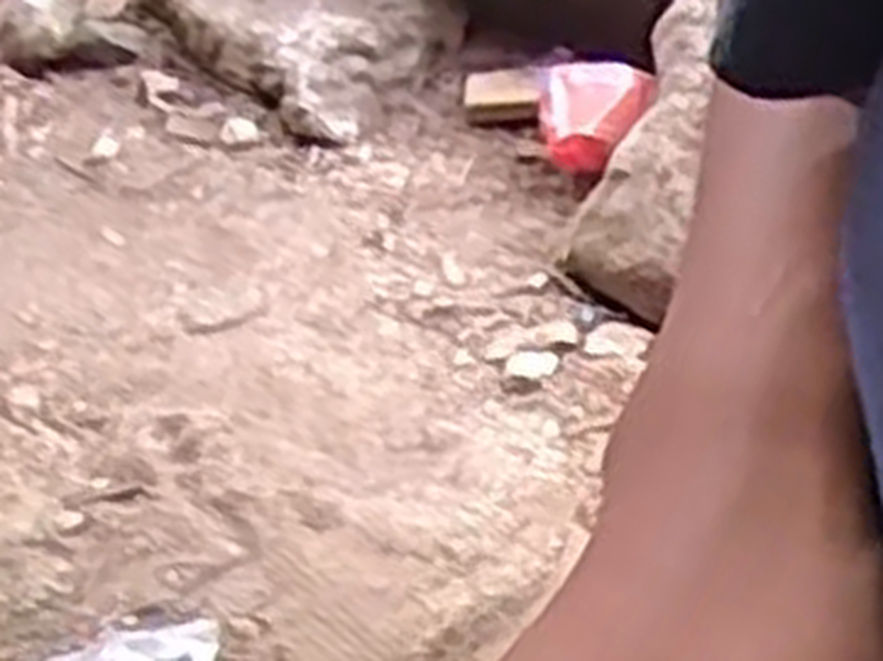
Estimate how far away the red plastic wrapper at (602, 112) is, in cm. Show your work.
Opposite edges: (592, 61), (592, 178)
True size: about 4.9 cm
Size in pixels = 178 - 61 = 117 px
Focal length: about 1730 px
Depth = focal length * true size / size in pixels = 1730 * 4.9 / 117 = 72.5 cm
